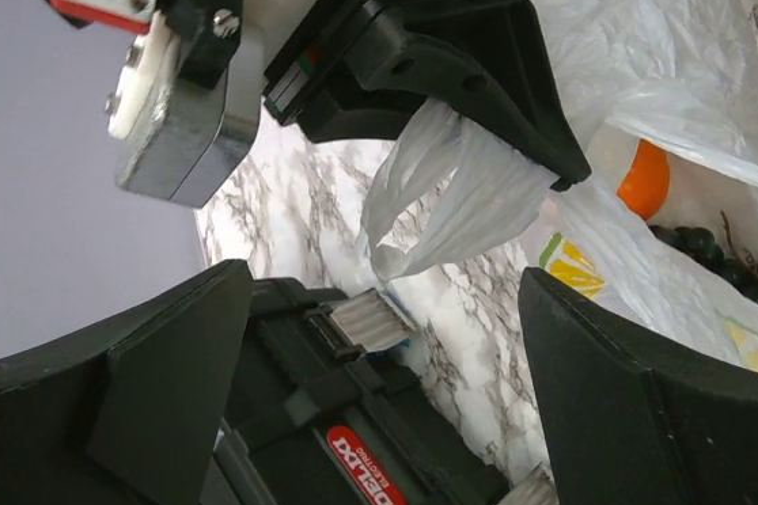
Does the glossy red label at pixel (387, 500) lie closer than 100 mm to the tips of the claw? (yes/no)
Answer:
No
